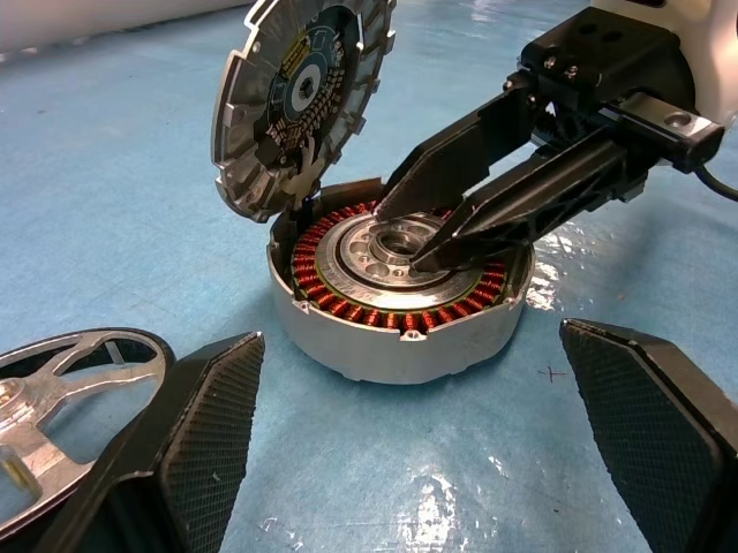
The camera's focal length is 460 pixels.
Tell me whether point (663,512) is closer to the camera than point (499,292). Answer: Yes.
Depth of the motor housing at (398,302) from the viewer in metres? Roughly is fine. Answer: 0.15
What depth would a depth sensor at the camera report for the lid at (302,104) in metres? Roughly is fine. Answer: 0.14
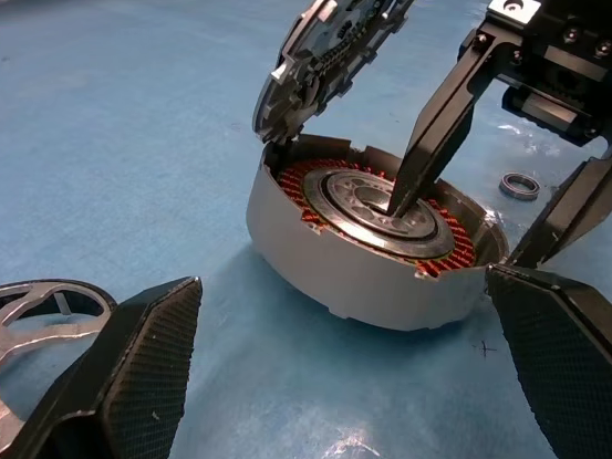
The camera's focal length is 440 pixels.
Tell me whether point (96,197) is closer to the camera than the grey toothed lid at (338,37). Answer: No.
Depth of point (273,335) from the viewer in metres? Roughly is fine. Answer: 0.15
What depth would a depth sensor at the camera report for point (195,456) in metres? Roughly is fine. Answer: 0.12
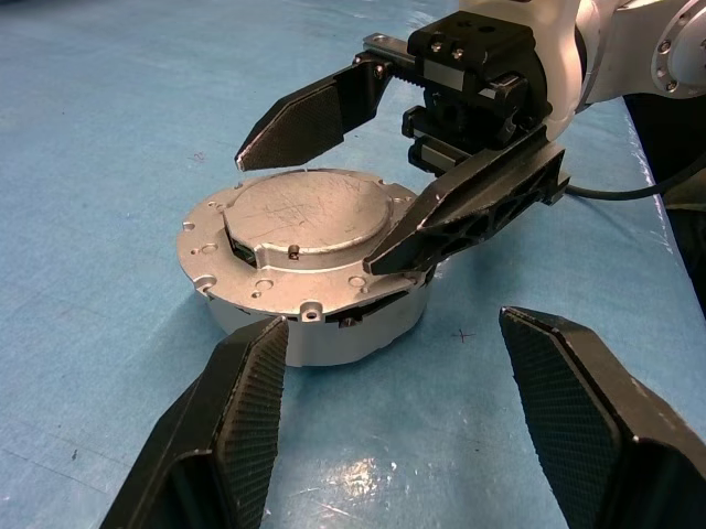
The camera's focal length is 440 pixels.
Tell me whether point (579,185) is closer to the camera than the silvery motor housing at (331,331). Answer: No.
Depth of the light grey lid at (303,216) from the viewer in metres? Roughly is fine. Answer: 0.15
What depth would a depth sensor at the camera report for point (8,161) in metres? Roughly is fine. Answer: 0.23
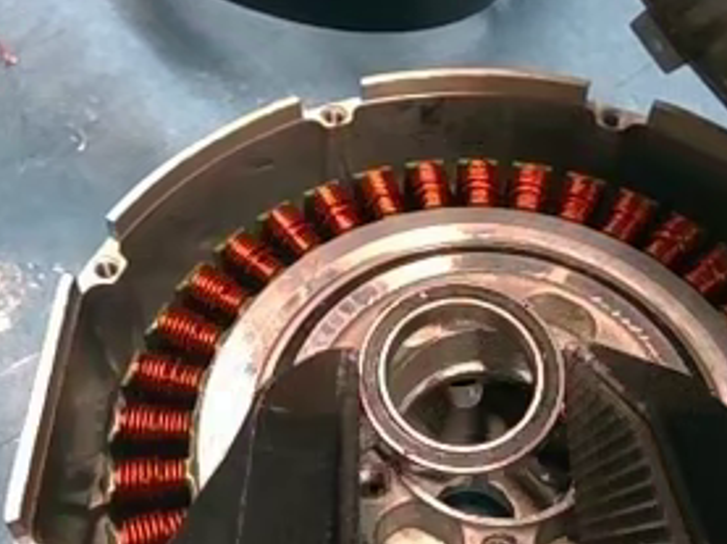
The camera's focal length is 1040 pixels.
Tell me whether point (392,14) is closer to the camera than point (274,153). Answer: No.
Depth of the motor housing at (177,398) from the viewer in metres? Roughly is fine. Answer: 0.11
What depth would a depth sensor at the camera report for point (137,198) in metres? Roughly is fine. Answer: 0.12
